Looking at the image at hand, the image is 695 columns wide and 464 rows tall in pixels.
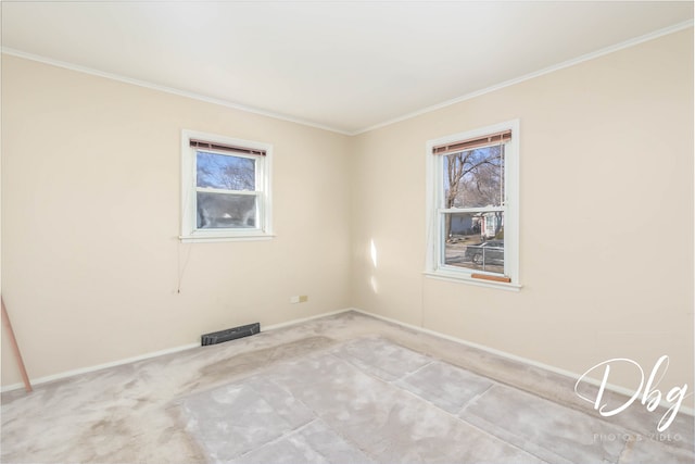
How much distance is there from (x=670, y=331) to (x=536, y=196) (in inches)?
50.1

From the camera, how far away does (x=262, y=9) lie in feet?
6.59

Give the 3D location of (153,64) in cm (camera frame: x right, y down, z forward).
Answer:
(-156, -135, 268)

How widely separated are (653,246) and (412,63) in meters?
2.18

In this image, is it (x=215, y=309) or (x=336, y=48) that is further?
(x=215, y=309)

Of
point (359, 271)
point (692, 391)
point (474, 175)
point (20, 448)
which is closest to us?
point (20, 448)

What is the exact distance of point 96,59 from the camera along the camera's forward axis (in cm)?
259

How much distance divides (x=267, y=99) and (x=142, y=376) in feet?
9.05

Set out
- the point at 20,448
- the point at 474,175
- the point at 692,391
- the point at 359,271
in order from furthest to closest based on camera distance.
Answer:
the point at 359,271 → the point at 474,175 → the point at 692,391 → the point at 20,448

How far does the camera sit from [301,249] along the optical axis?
4.18 meters

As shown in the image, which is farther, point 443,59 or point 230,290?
point 230,290

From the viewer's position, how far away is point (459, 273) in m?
3.50

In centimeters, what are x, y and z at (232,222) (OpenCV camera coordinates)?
(-127, -11, 368)

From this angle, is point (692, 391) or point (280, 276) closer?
point (692, 391)

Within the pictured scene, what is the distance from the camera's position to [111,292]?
2881mm

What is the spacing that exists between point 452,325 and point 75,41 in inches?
156

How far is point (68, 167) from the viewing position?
2689 millimetres

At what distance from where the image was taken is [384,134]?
4.19 meters

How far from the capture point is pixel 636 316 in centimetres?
235

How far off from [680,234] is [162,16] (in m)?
3.60

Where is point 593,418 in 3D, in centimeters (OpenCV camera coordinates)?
(153, 116, 207)

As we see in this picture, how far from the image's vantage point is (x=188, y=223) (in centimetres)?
329

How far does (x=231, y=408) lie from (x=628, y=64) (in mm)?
3637
